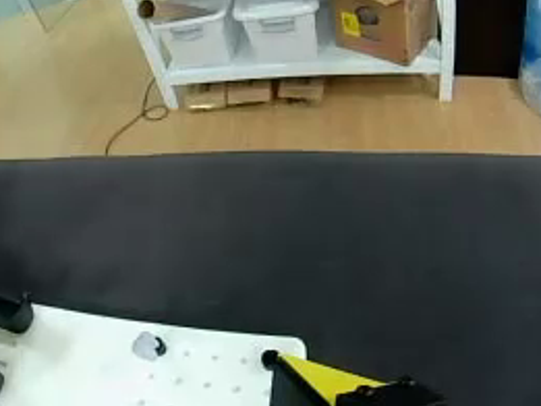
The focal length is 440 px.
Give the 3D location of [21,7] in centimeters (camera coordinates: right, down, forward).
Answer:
(-219.0, -189.6, 332.8)

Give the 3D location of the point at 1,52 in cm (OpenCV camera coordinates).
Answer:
(-197.2, -119.2, 274.1)

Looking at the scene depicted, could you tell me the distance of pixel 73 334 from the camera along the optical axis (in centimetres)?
29.5

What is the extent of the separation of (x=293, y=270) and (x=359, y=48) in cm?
142.8

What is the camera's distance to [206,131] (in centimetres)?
168.6

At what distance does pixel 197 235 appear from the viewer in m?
0.357

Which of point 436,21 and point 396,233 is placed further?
point 436,21

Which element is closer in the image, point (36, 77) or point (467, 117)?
point (467, 117)

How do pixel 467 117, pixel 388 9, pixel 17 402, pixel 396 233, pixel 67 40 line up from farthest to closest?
pixel 67 40, pixel 467 117, pixel 388 9, pixel 396 233, pixel 17 402

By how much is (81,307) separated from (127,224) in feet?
0.289

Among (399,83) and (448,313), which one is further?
(399,83)

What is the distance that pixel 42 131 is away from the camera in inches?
74.11

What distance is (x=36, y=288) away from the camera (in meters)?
0.337

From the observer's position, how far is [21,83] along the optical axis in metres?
2.290

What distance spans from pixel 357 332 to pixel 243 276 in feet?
0.314

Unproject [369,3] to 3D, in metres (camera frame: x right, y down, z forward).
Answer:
(0.384, -0.667, 1.383)

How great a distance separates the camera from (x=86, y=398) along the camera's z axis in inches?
10.21

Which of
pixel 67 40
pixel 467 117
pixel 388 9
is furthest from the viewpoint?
pixel 67 40

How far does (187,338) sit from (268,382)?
0.065 m

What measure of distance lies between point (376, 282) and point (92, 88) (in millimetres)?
2114

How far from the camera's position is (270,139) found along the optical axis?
1599 mm

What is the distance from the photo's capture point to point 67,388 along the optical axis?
0.265 meters

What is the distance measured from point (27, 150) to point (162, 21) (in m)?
0.908
